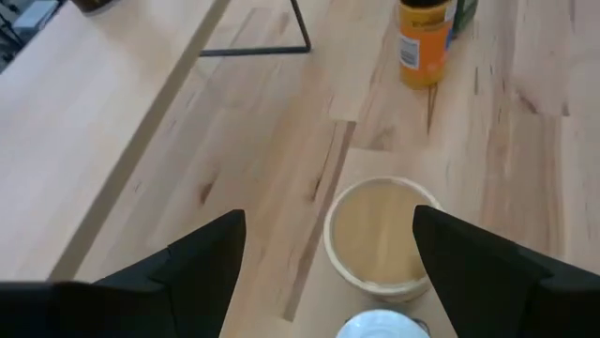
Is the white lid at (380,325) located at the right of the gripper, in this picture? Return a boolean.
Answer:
True
